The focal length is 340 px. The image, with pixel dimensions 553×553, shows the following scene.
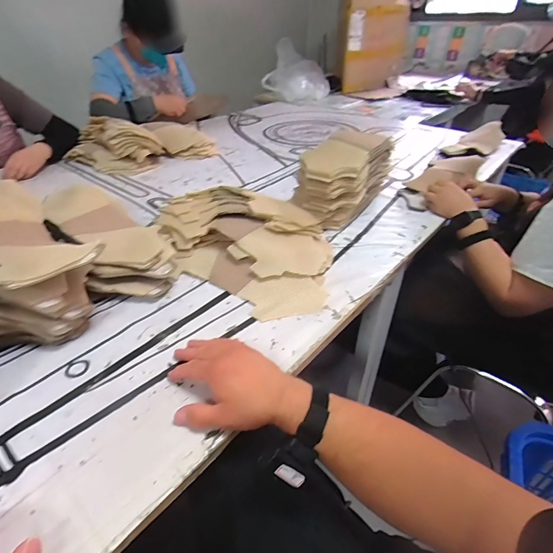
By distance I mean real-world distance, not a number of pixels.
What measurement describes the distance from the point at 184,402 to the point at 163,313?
0.569 ft

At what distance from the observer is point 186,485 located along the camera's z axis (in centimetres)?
36.2

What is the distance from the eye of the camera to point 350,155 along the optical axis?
72.8cm

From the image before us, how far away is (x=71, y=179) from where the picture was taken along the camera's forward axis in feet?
3.440

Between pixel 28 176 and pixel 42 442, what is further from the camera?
pixel 28 176

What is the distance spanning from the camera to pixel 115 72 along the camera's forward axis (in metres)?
1.465

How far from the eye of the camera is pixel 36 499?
0.343 meters

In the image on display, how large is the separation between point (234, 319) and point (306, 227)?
0.765 ft

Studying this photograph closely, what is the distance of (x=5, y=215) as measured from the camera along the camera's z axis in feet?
1.881

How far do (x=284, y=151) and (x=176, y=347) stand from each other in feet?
3.158

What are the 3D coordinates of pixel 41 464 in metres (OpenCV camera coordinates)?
(-0.254, 0.202, 0.369)

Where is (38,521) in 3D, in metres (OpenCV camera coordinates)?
(-0.228, 0.235, 0.328)

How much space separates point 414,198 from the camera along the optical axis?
90.8 centimetres

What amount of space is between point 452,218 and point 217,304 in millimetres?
605

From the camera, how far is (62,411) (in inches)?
16.58

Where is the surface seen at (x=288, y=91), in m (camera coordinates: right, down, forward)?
(0.071, -1.106, 2.050)

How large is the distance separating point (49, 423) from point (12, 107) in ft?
3.992

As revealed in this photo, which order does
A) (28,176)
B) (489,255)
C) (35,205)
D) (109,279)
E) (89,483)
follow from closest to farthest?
(89,483)
(109,279)
(35,205)
(489,255)
(28,176)

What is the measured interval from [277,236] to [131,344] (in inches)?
11.86

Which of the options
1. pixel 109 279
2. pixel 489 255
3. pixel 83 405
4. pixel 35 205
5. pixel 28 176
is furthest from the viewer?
pixel 28 176

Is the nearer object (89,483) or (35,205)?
(89,483)

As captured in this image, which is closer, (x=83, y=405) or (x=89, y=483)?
(x=89, y=483)

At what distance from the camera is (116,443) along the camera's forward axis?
38.8 centimetres
